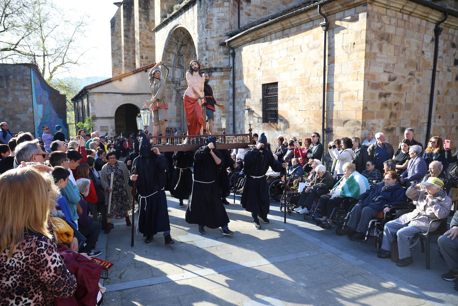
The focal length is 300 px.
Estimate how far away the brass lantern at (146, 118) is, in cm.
605.1
